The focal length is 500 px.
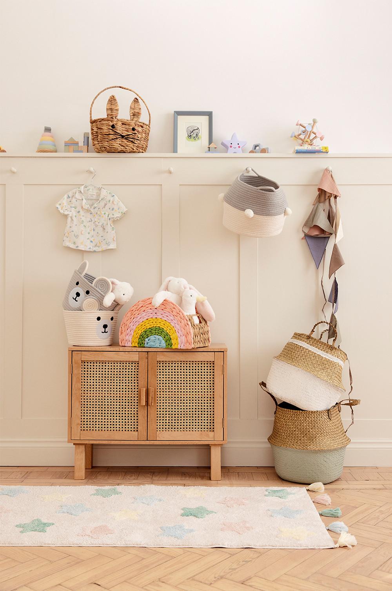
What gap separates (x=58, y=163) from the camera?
2.83m

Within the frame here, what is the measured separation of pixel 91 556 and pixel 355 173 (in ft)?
7.52

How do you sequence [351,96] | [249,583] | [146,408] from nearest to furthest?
1. [249,583]
2. [146,408]
3. [351,96]

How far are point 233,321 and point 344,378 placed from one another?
0.69 metres

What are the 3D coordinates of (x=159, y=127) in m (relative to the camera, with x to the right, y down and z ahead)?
(-0.22, -0.99, 2.97)

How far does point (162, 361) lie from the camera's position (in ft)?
8.19

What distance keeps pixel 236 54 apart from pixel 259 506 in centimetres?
248

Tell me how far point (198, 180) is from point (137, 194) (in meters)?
0.35

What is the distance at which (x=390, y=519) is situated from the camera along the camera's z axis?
6.70ft

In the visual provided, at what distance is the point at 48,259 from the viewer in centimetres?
283

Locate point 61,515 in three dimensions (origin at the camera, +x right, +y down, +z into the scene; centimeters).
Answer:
(-55, 90, 205)

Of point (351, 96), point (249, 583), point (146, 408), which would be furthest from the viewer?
point (351, 96)

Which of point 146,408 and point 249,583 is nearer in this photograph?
point 249,583

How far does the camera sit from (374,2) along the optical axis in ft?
9.82

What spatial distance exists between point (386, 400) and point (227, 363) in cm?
93

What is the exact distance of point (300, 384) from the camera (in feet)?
8.10

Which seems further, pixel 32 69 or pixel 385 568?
pixel 32 69

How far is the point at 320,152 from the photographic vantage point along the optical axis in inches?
110

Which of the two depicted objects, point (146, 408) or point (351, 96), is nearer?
point (146, 408)

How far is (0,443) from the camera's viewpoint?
2.80 metres

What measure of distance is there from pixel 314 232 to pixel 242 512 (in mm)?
1497

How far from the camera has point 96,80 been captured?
2.97 meters

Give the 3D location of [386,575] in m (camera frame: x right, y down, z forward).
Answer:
(0.61, 0.89, 1.60)
